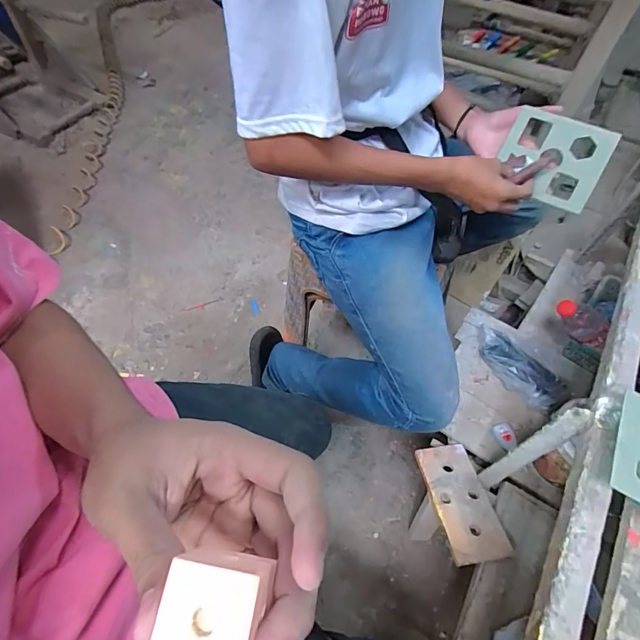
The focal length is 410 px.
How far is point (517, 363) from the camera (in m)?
0.821
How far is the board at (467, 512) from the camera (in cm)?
68.7
